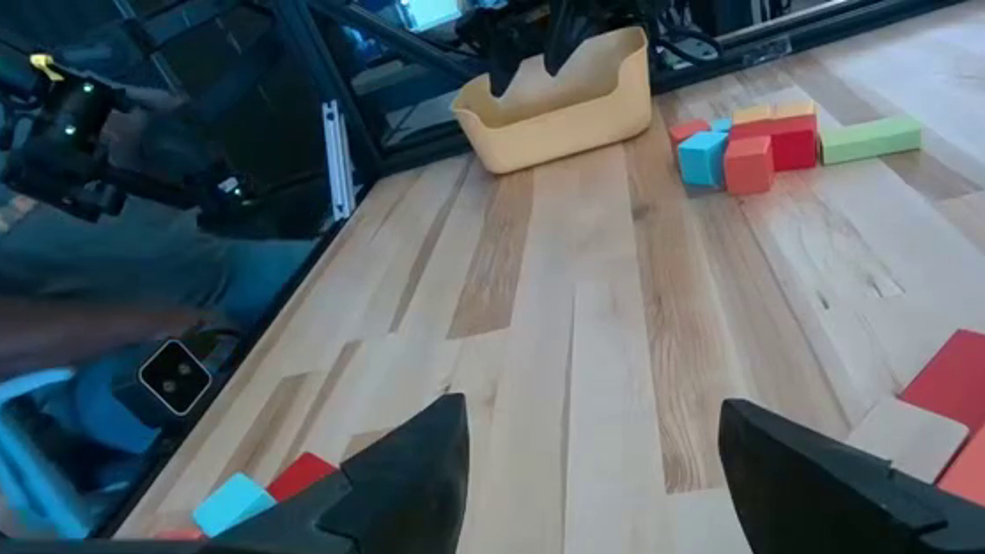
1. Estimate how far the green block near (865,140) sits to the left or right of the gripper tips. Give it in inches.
Right by 8.5in.
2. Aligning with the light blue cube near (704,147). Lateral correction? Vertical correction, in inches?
Right by 4.3in; up by 1.1in.
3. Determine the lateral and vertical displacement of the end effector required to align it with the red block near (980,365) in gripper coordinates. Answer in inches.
Right by 6.4in; down by 1.5in.
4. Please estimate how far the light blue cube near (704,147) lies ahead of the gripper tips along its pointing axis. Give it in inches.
14.1in.
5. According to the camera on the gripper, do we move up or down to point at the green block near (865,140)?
Up.
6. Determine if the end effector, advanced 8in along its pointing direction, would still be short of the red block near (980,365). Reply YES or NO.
NO.
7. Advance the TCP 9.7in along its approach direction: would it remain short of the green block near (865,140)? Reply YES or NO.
YES.
